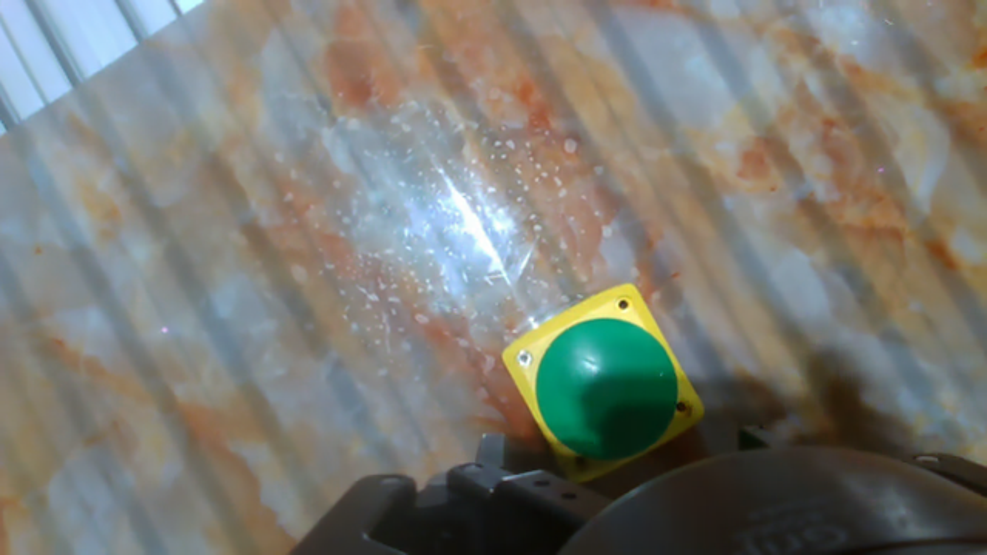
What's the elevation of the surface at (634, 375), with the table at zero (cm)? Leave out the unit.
8.8
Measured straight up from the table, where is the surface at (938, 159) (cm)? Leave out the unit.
0.0
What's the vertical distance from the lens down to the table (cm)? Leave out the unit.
38.6
